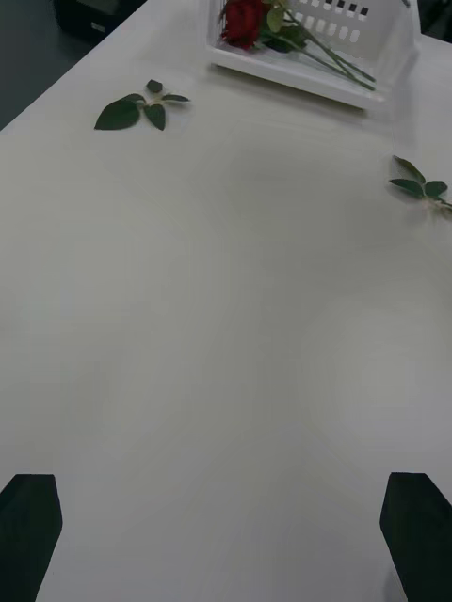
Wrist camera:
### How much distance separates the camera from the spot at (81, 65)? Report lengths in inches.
The spot at (81, 65) has a depth from the camera of 24.1 inches.

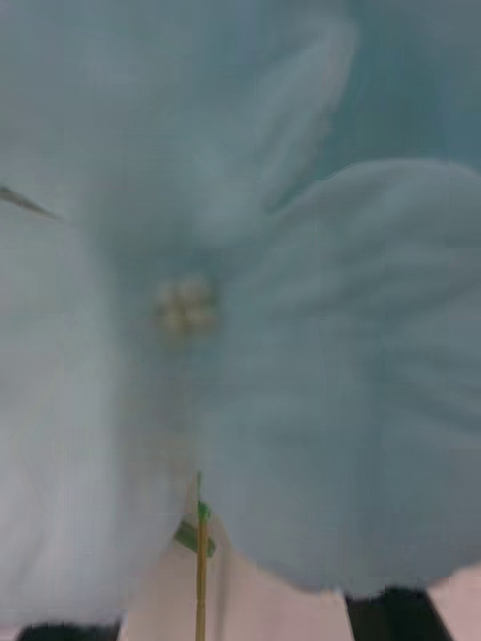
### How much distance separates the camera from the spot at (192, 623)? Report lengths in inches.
The spot at (192, 623) has a depth from the camera of 5.0 inches.

